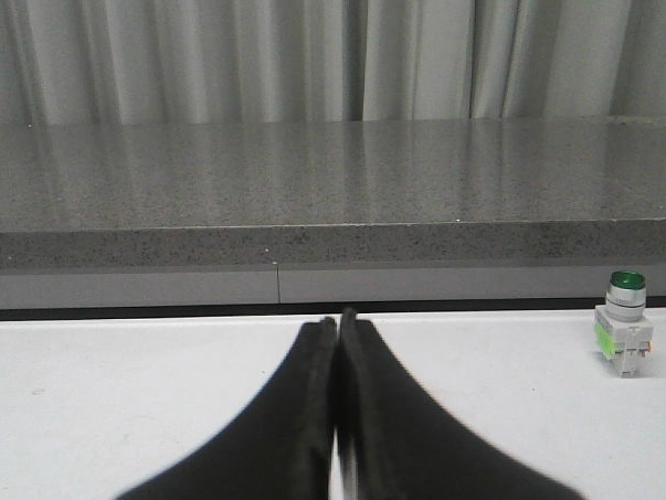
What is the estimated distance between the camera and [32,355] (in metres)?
0.489

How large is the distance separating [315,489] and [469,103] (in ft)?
3.678

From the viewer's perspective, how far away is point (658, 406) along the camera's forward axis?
0.403 m

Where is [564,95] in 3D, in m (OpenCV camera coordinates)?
(0.492, -0.328, 1.143)

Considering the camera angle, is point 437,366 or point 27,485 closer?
point 27,485

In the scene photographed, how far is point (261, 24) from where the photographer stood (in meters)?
1.044

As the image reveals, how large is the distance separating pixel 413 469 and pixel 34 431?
41.5 centimetres

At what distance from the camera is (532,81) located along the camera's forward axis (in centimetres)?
111.6

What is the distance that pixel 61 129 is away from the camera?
1.070 meters

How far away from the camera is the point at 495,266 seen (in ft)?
1.751

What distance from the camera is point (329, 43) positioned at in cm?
105.8

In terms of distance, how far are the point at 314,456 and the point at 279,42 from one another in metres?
1.091

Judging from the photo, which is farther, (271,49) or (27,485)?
(271,49)

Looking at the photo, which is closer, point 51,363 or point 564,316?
point 51,363

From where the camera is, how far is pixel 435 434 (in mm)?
74

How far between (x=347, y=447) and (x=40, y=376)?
1.454 feet

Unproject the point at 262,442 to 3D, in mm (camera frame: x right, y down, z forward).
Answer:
(-9, 25, 72)

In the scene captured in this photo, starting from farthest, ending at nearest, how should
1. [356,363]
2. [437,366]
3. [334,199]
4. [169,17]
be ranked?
[169,17], [334,199], [437,366], [356,363]

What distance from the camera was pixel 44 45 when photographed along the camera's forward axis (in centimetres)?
104.4

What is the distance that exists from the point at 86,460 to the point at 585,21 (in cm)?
114.6

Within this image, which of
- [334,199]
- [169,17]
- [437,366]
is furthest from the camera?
[169,17]

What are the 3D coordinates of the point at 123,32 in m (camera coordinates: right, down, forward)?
(-0.405, -0.421, 1.042)

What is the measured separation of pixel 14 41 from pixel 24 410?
93.8 centimetres
